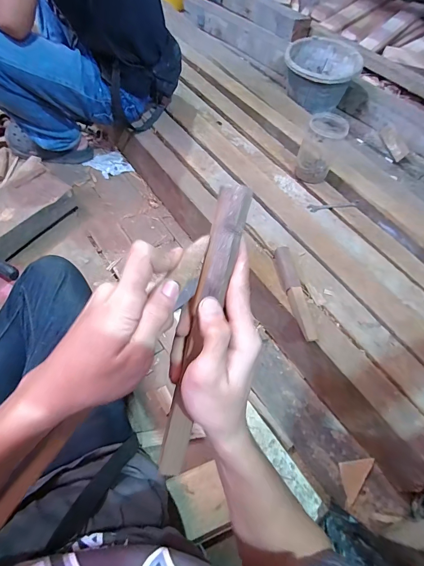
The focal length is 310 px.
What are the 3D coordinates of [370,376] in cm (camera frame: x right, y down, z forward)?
(30.4, 17.8, 59.3)

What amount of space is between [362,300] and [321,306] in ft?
0.324

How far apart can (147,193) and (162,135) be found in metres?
0.183

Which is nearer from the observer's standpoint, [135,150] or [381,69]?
[135,150]

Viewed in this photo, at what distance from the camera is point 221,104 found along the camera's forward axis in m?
1.141

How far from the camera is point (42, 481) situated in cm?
40.4

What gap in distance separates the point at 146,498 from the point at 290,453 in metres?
0.325

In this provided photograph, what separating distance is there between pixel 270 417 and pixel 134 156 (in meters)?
0.864

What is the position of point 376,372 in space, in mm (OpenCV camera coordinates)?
(318, 174, 599)

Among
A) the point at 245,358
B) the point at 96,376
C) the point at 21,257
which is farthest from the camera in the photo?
the point at 21,257

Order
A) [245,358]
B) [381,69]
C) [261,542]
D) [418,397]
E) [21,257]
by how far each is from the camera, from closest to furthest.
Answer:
[245,358]
[261,542]
[418,397]
[21,257]
[381,69]

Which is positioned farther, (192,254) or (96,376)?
(192,254)

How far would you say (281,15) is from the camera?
1727 mm

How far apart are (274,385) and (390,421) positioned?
22.6 centimetres

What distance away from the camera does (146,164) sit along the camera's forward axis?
0.953 m

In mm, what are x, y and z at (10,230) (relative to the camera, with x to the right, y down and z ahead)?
(-495, -128, 760)

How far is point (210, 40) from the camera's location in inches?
64.01

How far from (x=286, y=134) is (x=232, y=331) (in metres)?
1.081

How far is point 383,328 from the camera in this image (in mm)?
648

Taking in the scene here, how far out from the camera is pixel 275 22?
5.802 feet

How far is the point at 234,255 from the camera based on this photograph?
0.758ft

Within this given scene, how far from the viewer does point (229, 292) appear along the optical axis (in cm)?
23.5

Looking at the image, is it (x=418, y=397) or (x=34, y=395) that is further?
(x=418, y=397)
